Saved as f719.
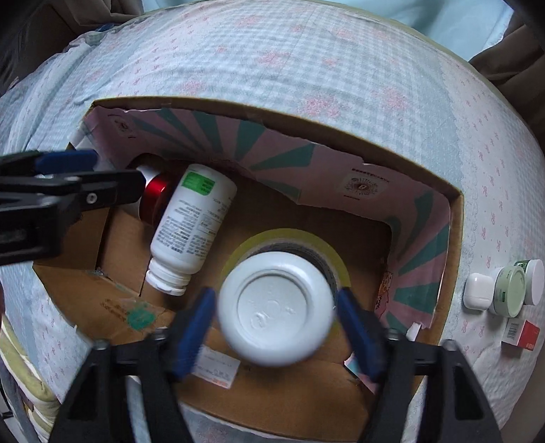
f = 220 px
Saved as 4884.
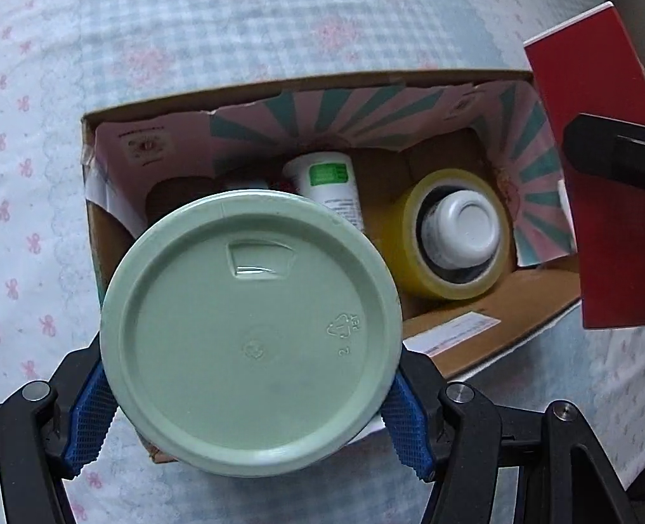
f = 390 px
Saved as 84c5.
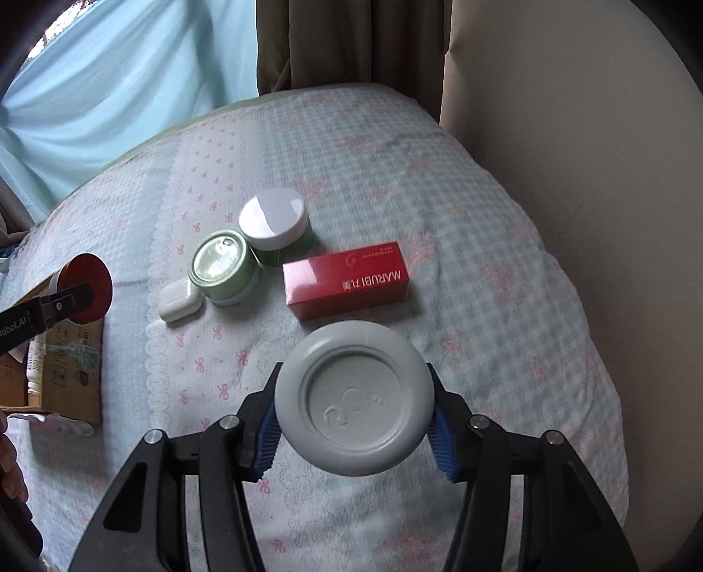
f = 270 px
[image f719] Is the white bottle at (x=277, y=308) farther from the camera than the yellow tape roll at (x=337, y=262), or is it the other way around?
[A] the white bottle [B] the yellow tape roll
B
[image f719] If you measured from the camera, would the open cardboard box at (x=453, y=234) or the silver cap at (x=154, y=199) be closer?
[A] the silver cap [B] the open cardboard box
B
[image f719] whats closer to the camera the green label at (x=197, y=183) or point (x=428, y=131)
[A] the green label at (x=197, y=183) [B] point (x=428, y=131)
A
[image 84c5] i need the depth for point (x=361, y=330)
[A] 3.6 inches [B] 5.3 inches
A
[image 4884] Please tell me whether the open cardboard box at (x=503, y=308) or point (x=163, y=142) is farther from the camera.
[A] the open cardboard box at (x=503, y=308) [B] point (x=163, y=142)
A
